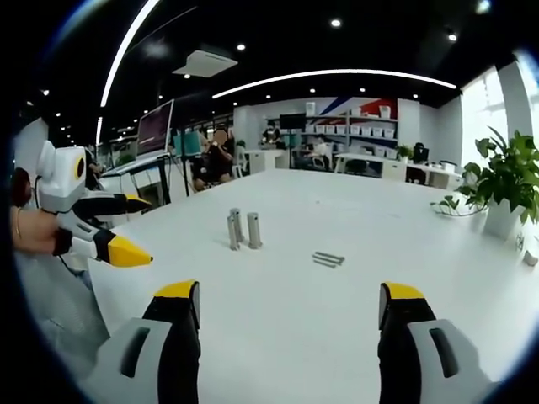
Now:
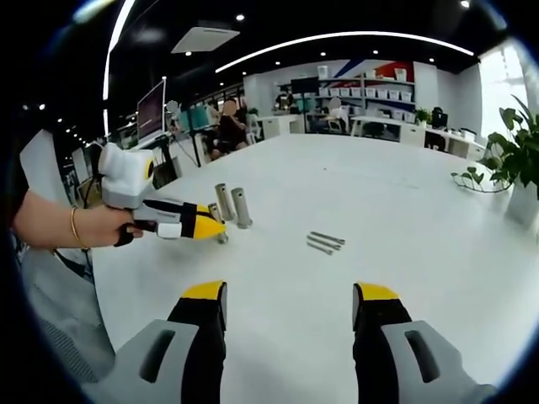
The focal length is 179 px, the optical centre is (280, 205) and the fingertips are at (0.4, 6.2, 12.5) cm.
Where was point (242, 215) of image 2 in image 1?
[253, 237]
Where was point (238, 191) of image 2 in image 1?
[254, 215]
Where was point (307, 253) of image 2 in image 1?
[313, 268]
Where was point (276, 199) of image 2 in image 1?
[279, 225]
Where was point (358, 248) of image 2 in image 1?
[355, 264]
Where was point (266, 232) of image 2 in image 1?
[275, 251]
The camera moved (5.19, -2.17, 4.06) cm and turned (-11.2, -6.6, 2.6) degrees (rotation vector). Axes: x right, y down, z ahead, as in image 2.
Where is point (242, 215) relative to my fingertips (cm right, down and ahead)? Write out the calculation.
In image 1: (253, 237)
Lens distortion: small
Without the rotation = (253, 237) rotated by (11.2, 6.6, -2.6) degrees = (275, 202)
Parallax in x = 275 - 242 = 33 px
Pixels from centre = 275 - 280 = -5 px
Depth = (focal length * move right - pixels from centre * move ahead) / parallax = (179 * 5.19 - (-5) * 4.06) / 33 = (929.01 - (-20.3)) / 33 = 949.31 / 33 = 28.8 cm
Right of the camera: about -6.3 cm
Down from the camera: about 1.7 cm
From the fingertips = (right, down, depth) - fingertips = (-6.3, 1.7, 28.8) - (0.4, 6.2, 12.5) = (-6.7, -4.5, 16.3) cm
Between the fingers? no
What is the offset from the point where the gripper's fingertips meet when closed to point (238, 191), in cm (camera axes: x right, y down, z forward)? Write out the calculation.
In image 1: (254, 215)
Lens distortion: small
Without the rotation = (254, 215) rotated by (11.2, 6.6, -2.6) degrees = (274, 181)
Parallax in x = 274 - 238 = 36 px
Pixels from centre = 274 - 280 = -6 px
Depth = (focal length * move right - pixels from centre * move ahead) / parallax = (179 * 5.19 - (-6) * 4.06) / 36 = (929.01 - (-24.36)) / 36 = 953.37 / 36 = 26.5 cm
Right of the camera: about -6.4 cm
Down from the camera: about -2.1 cm
From the fingertips = (right, down, depth) - fingertips = (-6.4, -2.1, 26.5) - (0.4, 6.2, 12.5) = (-6.8, -8.3, 14.0) cm
Between the fingers? no
